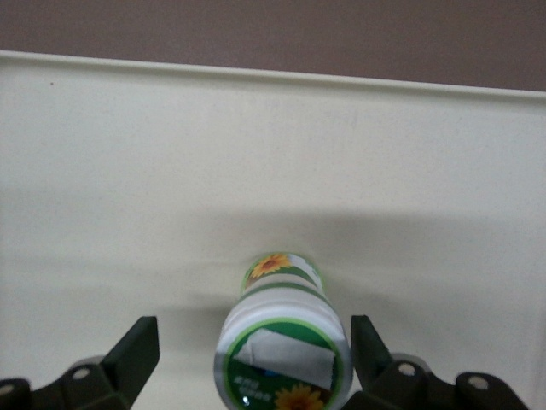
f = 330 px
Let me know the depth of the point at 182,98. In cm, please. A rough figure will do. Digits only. 20
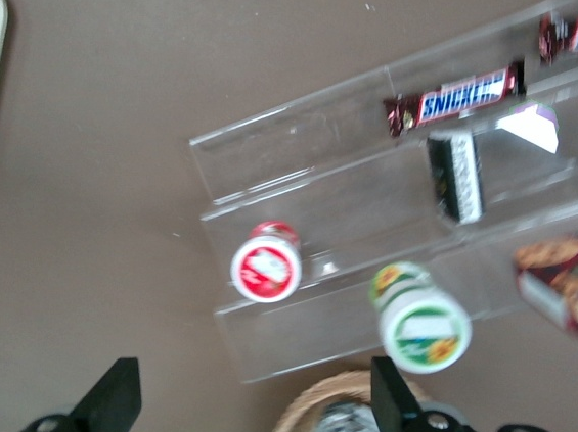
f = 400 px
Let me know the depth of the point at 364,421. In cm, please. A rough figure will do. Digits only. 46
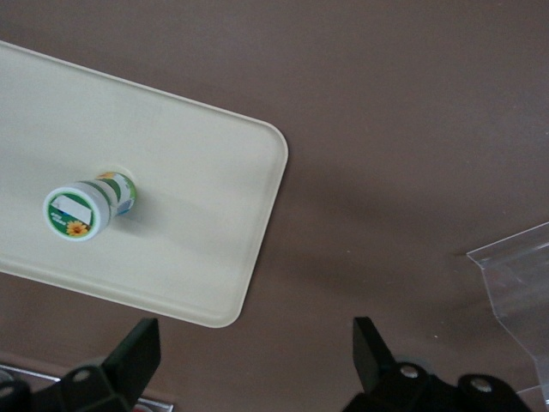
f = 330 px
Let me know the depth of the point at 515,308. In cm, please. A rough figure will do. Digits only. 42
